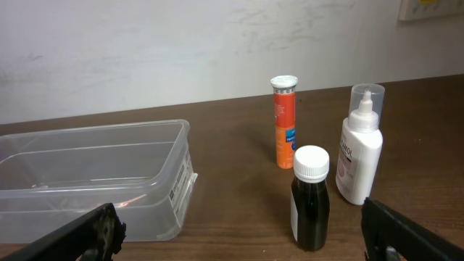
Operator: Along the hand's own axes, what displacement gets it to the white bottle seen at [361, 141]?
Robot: Right 13.4 cm; down 4.0 cm; forward 14.3 cm
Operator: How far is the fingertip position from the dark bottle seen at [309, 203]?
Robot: 14.3 cm
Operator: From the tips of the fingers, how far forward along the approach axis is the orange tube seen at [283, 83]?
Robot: 22.1 cm
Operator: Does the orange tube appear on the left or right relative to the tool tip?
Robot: Right
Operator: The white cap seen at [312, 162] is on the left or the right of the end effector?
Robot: Right
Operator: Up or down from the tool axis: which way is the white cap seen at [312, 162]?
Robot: Down
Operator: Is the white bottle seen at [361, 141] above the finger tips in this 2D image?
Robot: Yes
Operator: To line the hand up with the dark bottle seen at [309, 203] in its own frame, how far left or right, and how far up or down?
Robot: Right 7.2 cm; down 7.9 cm
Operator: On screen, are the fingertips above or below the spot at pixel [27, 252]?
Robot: Above
